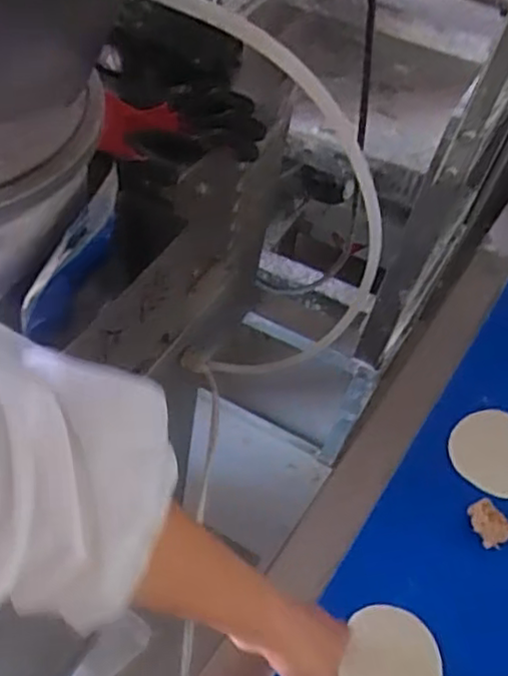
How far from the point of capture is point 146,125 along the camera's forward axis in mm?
675

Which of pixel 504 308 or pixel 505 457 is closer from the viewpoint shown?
pixel 505 457

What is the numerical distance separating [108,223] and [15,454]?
0.38 meters

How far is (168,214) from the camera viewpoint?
2.145 ft

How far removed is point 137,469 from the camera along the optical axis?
0.30m

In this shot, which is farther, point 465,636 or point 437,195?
point 437,195

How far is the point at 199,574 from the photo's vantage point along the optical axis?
0.35 metres

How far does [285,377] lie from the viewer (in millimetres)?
1699

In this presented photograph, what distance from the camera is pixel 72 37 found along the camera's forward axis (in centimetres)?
39.2

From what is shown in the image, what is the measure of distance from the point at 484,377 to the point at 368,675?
366 millimetres

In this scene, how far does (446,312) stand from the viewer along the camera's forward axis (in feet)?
2.85

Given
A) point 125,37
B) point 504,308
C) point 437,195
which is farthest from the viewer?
point 437,195

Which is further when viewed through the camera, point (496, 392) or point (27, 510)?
point (496, 392)

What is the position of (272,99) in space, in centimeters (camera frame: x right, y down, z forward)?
(1.1, -25.2, 79.1)

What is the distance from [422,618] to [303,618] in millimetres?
250

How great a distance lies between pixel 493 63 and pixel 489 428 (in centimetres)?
44.3

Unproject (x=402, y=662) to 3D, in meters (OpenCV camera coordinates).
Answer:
(0.124, 0.277, 0.547)

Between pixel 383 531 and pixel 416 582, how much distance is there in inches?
2.17

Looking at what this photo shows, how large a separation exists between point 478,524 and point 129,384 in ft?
1.45

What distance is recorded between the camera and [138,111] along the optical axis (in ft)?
2.24

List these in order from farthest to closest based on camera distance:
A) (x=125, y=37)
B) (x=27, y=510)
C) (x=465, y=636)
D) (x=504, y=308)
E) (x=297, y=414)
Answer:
(x=297, y=414) → (x=504, y=308) → (x=125, y=37) → (x=465, y=636) → (x=27, y=510)

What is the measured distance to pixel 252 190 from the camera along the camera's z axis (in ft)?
2.73

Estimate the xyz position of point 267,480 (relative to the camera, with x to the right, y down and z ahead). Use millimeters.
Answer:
(25, 347, 1556)
